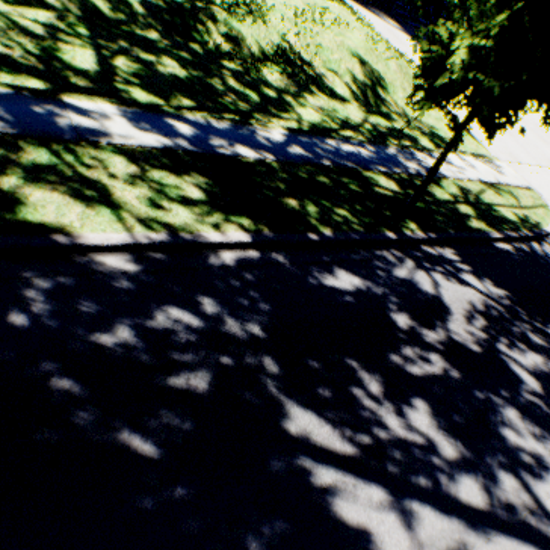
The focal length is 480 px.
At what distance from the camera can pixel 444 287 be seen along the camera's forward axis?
799cm

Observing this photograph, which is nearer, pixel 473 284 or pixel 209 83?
pixel 473 284

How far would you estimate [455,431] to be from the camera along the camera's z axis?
5.51 metres

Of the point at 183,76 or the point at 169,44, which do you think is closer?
the point at 183,76

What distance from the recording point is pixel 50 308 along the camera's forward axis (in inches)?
183

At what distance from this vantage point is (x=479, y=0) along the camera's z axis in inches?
249

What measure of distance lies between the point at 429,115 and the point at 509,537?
13408mm

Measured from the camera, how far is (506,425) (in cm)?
595

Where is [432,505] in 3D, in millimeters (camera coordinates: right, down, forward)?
(1568, 2302, 4588)

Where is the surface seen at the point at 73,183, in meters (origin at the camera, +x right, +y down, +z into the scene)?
(-2.47, -1.08, 6.07)

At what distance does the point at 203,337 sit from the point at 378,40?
1439cm

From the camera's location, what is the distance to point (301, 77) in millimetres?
12672

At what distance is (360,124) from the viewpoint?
12417 millimetres

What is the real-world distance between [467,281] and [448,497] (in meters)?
4.58

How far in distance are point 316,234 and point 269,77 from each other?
20.1 feet

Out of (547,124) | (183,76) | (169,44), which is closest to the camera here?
(547,124)

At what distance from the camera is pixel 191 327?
5.17 metres

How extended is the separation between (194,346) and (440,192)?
7.76m

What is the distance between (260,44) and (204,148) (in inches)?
236

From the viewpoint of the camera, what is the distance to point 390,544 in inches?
161

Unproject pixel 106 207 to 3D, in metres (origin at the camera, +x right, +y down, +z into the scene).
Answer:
(-2.04, -0.78, 5.97)

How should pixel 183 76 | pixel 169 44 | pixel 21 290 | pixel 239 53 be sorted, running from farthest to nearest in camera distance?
1. pixel 239 53
2. pixel 169 44
3. pixel 183 76
4. pixel 21 290

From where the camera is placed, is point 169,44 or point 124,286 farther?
point 169,44
